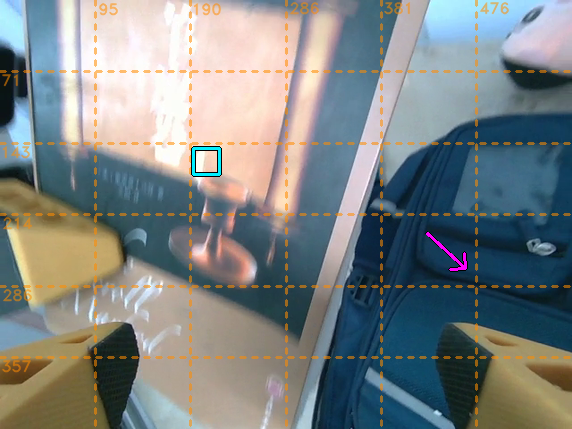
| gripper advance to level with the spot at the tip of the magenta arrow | 0.18 metres |
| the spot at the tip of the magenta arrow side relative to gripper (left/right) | right |
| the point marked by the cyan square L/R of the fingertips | left |
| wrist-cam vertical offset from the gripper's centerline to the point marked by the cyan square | 0.03 metres up |
